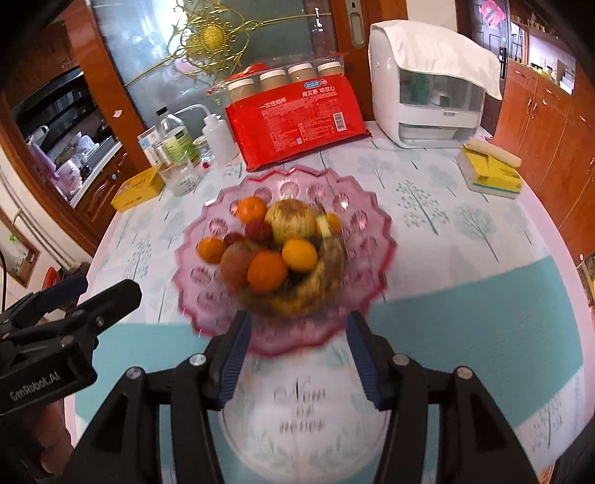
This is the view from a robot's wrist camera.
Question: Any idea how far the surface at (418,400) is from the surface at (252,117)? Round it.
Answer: About 19 inches.

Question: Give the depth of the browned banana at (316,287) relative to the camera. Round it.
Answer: The browned banana at (316,287) sits about 9 inches away.

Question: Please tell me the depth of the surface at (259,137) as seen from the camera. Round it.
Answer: The surface at (259,137) sits about 16 inches away.

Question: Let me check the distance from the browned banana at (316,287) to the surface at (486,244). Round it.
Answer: It's about 11 inches.

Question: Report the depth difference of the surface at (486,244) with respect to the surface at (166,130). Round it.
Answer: Depth difference is -7 inches.

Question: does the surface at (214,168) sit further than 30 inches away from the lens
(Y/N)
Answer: N

